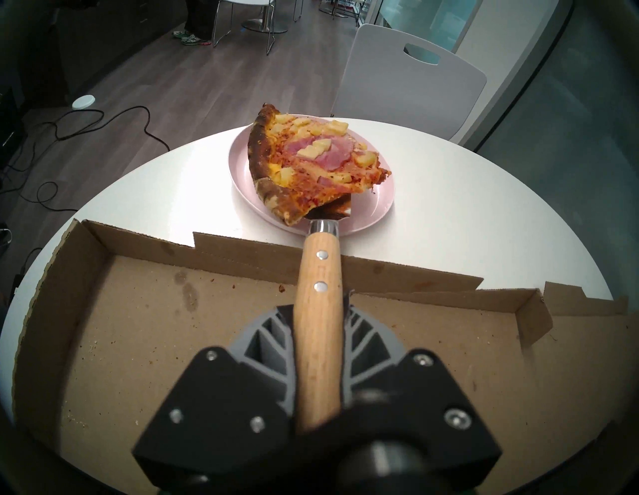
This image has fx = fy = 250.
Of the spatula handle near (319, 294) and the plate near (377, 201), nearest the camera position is the spatula handle.
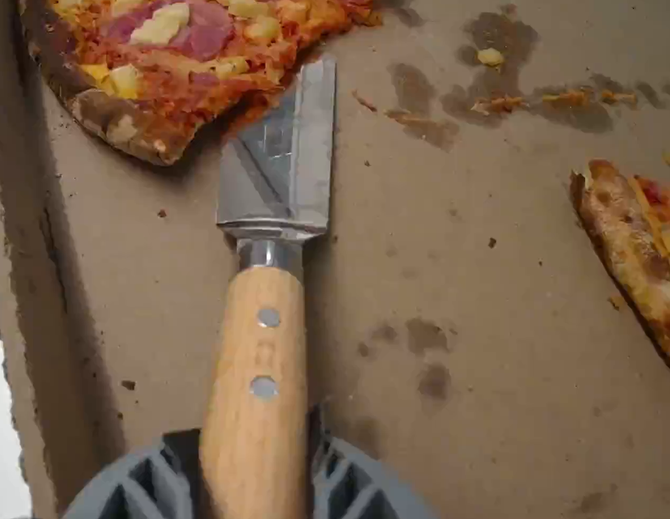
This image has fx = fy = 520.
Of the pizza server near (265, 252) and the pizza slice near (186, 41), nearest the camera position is the pizza server.
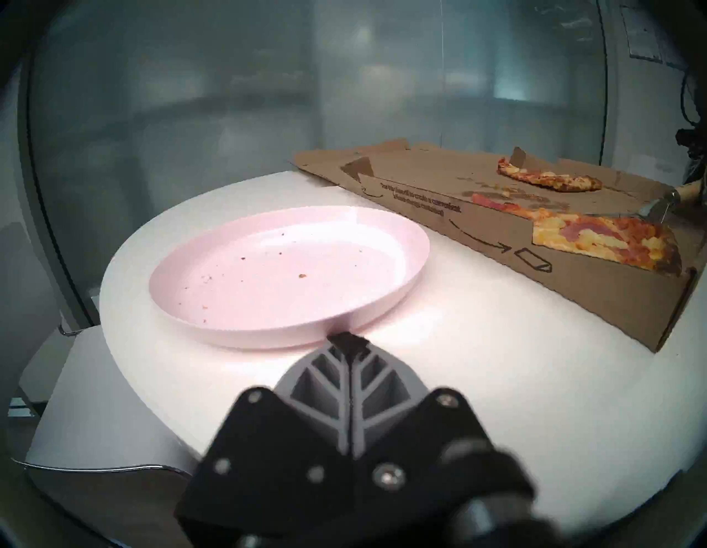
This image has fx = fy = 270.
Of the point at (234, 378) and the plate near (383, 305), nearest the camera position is the point at (234, 378).
